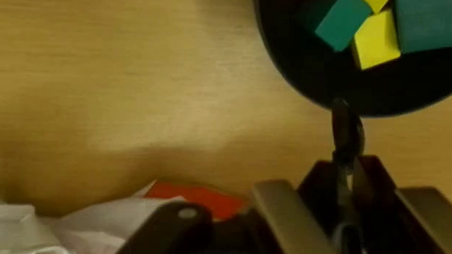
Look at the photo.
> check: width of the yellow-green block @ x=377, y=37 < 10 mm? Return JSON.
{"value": false}
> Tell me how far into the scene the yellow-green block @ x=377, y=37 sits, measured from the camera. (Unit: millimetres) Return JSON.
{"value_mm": 331}
